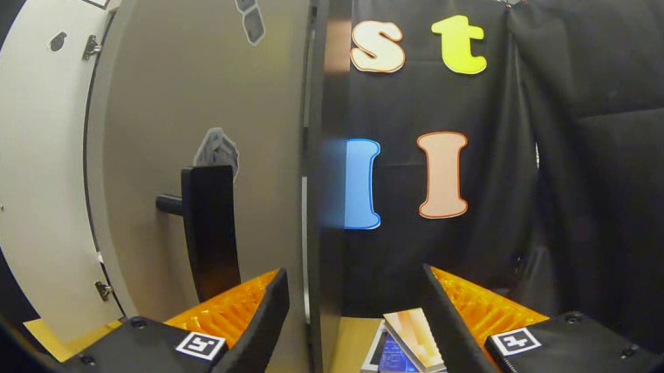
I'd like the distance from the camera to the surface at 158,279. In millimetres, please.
110 millimetres.
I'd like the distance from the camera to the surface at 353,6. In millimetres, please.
745 millimetres.
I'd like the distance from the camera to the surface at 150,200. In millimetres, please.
109 millimetres.
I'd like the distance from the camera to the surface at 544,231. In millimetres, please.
651 millimetres.
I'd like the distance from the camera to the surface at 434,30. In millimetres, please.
727 millimetres.
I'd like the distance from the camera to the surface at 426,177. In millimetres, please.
767 millimetres.
